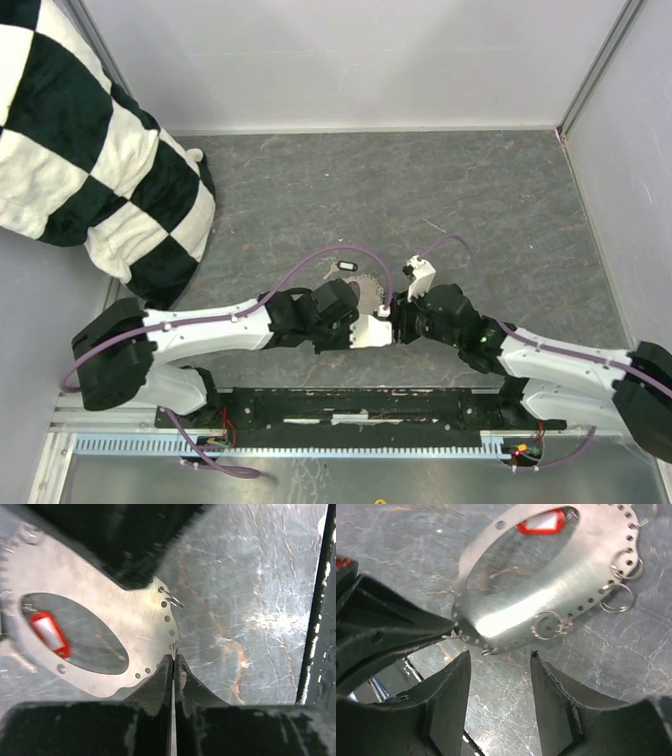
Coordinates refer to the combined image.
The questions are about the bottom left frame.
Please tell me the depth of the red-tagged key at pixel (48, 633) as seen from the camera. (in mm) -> ~210 millimetres
